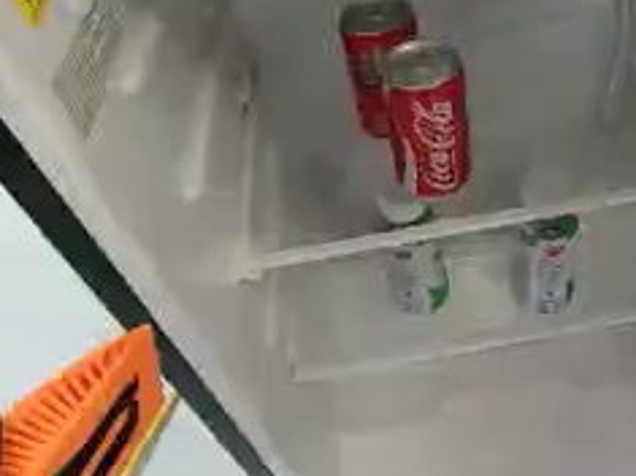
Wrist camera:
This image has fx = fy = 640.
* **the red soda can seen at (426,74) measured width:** 0.049m
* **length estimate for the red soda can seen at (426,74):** 0.111m
